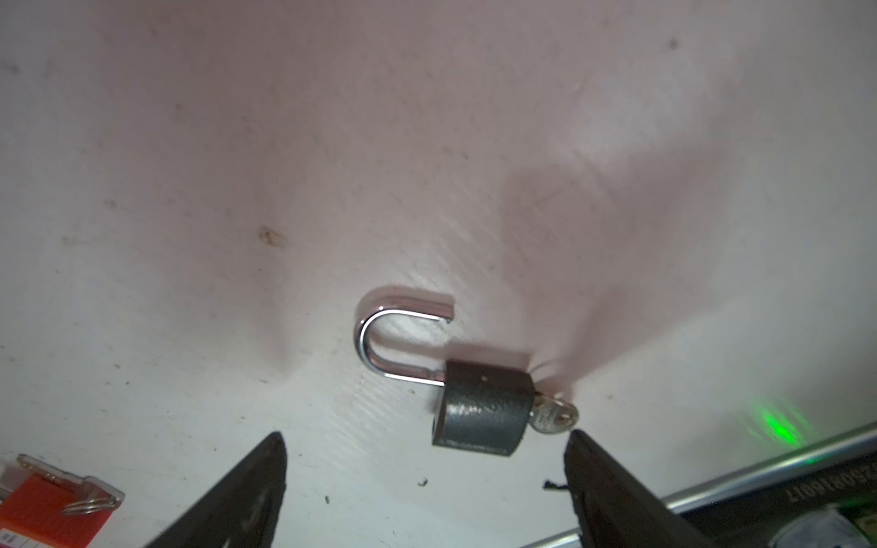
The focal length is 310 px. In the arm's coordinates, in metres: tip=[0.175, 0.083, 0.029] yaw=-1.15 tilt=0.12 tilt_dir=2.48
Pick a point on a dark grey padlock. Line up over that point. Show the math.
Dark grey padlock: pixel (484, 408)
Going straight down, the gripper lands at: (423, 391)
Error right in the picture ≈ 0.020 m
Error up in the picture ≈ 0.006 m (as if seen from straight overhead; perspective puts the point's pixel below the landing spot)
Picture right, in the arm's axes = (cos(yaw), sin(yaw)) = (cos(-1.15), sin(-1.15)) = (0.408, -0.913)
Picture up, in the arm's axes = (-sin(yaw), cos(yaw)) = (0.913, 0.408)
Move = error right · picture right + error up · picture up = 0.020 · (0.408, -0.913) + 0.006 · (0.913, 0.408) = (0.014, -0.016) m
Target = tip + move = (0.175, 0.083) + (0.014, -0.016) = (0.189, 0.067) m
Distance to move = √(0.014² + (-0.016)²) = 0.021 m
Lined up before the move (within 0.02 m)? 0.021 ≥ 0.02, so no
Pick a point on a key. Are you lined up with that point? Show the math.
Key: pixel (553, 417)
Going straight down, the gripper lands at: (423, 391)
Error right in the picture ≈ 0.046 m
Error up in the picture ≈ -0.005 m
Picture right, in the arm's axes = (cos(yaw), sin(yaw)) = (cos(-1.15), sin(-1.15)) = (0.408, -0.913)
Picture up, in the arm's axes = (-sin(yaw), cos(yaw)) = (0.913, 0.408)
Move = error right · picture right + error up · picture up = 0.046 · (0.408, -0.913) + (-0.005) · (0.913, 0.408) = (0.014, -0.044) m
Target = tip + move = (0.175, 0.083) + (0.014, -0.044) = (0.189, 0.039) m
Distance to move = √(0.014² + (-0.044)²) = 0.046 m
Lined up (within 0.02 m)? 0.046 ≥ 0.02, so no
